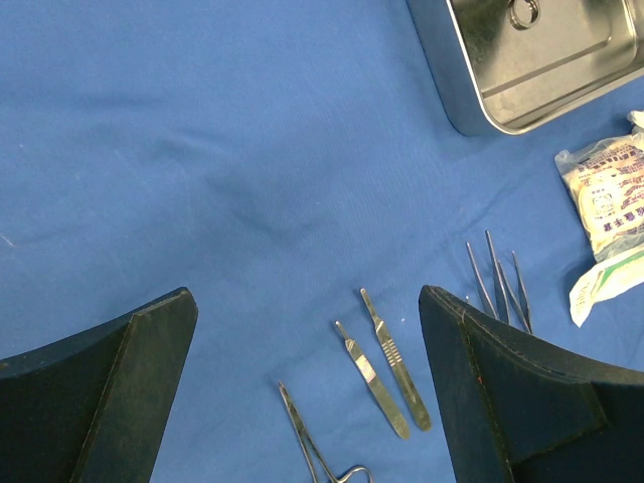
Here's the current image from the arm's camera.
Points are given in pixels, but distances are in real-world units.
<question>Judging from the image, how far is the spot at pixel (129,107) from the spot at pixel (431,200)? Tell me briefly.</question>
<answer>Best guess: 20.9 cm.</answer>
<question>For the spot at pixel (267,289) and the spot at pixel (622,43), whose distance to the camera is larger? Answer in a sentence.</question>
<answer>That would be the spot at pixel (622,43).</answer>
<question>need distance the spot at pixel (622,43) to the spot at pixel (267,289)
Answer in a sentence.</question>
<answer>My estimate is 38.5 cm.</answer>
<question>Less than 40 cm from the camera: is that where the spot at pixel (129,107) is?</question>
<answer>yes</answer>
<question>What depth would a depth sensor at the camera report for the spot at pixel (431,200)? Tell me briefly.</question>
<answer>29.4 cm or so.</answer>
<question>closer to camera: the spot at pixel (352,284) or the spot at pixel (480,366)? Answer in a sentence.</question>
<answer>The nearer one is the spot at pixel (480,366).</answer>
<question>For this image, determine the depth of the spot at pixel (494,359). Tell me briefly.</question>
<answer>Depth: 8.6 cm.</answer>
